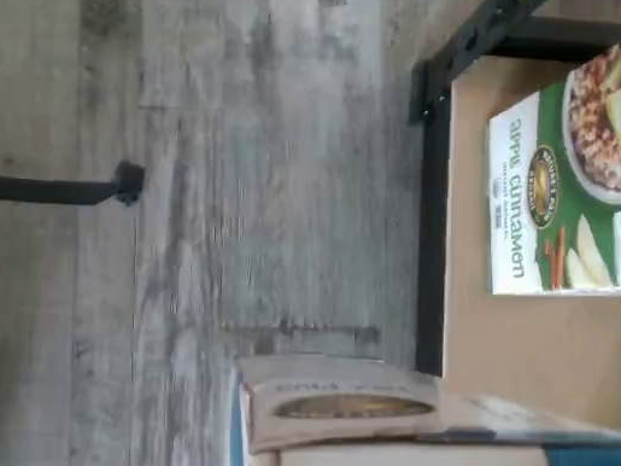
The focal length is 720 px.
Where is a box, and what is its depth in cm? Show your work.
Position in the image: (561, 145)
Opposite edges: (560, 82), (560, 292)
Size in pixels = 292 - 82 = 210 px
Physical size ≈ 12.1 cm
Distance from the camera = focal length × physical size / size in pixels = 720 × 12.1 / 210 = 41.5 cm
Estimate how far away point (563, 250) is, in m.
0.423
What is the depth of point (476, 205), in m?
0.528
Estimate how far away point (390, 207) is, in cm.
60.8
